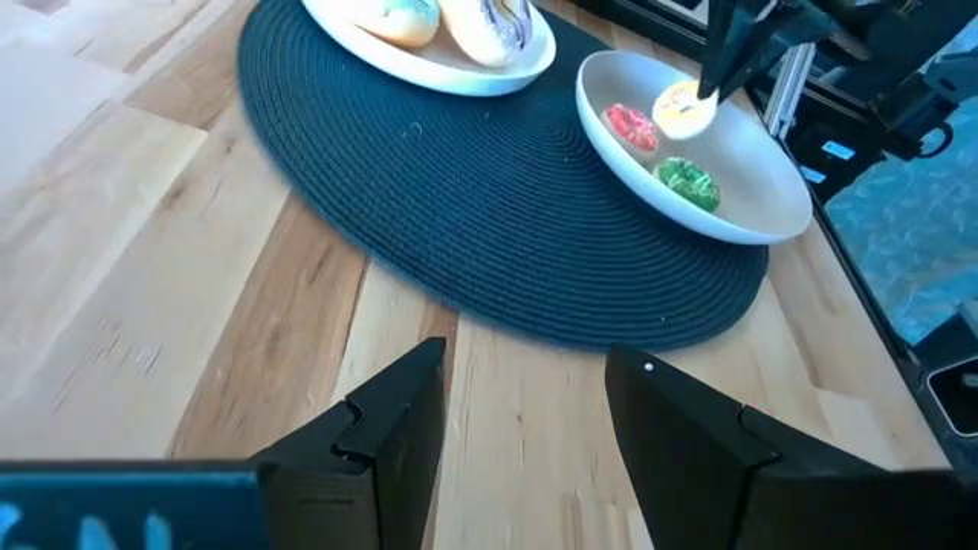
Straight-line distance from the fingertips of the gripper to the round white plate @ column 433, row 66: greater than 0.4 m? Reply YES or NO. NO
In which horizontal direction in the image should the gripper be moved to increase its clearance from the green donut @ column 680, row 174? left
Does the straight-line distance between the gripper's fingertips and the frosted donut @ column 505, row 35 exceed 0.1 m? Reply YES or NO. YES
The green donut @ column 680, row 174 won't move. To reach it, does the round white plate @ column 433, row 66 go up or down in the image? down
